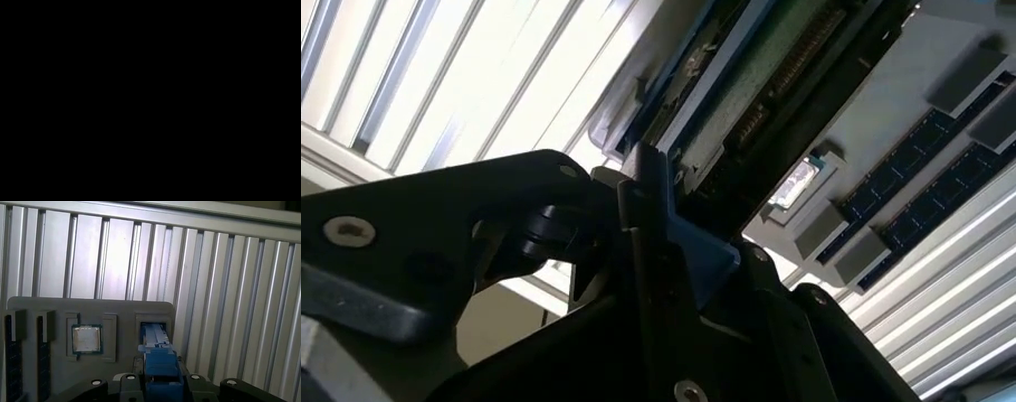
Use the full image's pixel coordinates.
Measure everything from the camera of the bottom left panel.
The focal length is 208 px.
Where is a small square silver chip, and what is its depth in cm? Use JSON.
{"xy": [87, 338], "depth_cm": 24.8}
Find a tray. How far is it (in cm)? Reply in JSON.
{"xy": [116, 309], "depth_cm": 25.6}
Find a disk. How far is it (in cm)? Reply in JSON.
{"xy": [155, 333], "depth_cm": 19.7}
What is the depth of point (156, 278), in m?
0.262
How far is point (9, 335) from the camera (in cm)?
23.7
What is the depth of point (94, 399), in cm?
10.2
